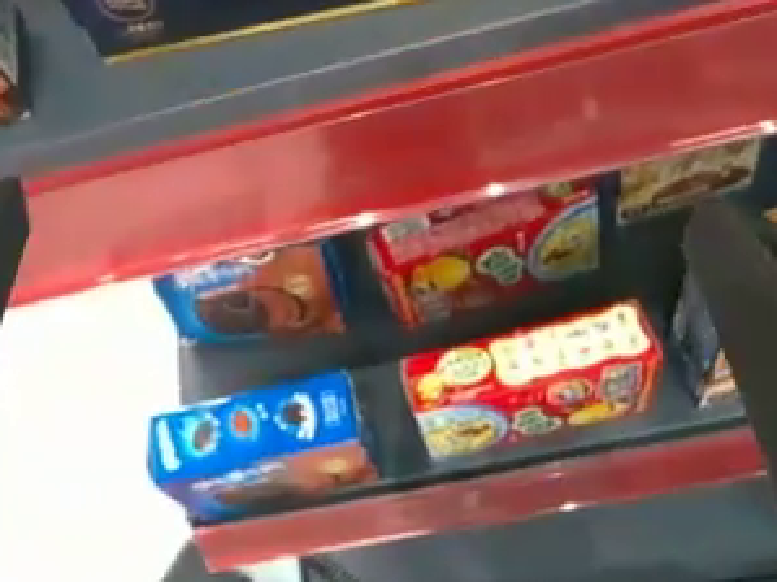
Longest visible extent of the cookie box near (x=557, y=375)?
It measures roughly 14.6 centimetres.

